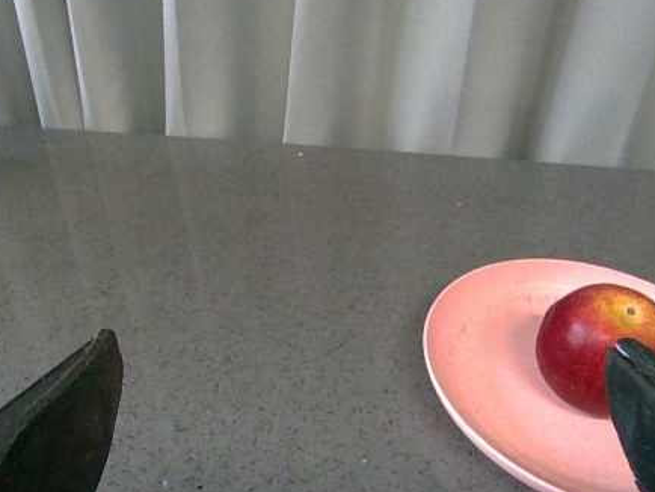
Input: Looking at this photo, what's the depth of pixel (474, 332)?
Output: 45.3 centimetres
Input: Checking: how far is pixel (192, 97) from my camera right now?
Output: 72.0 centimetres
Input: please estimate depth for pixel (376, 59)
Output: 69.6 centimetres
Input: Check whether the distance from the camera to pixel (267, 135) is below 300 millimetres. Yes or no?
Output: No
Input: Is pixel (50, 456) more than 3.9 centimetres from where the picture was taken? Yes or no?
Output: Yes
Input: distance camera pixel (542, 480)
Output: 32.5 centimetres
